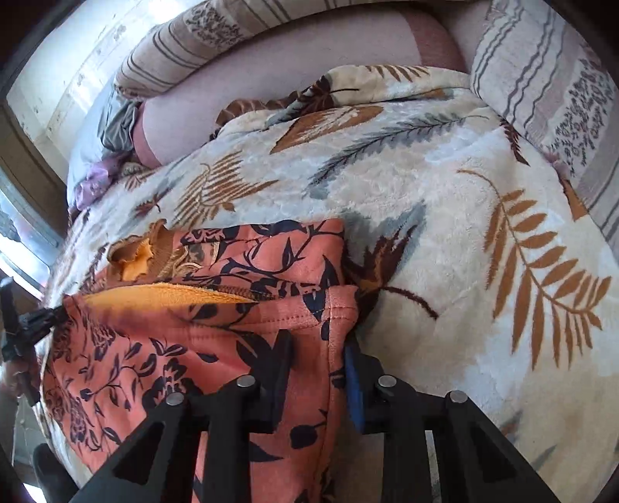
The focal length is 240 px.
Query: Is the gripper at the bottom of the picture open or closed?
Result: The gripper is open.
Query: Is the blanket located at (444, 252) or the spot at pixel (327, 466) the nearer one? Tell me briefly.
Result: The closer one is the spot at pixel (327, 466).
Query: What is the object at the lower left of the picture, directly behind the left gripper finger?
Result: It is a folded orange garment with a dark floral print.
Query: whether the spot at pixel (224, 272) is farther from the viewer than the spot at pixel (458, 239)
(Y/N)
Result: Y.
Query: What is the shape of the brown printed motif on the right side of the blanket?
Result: It is shaped like a fern frond, with narrow leaflets along a curved stem.
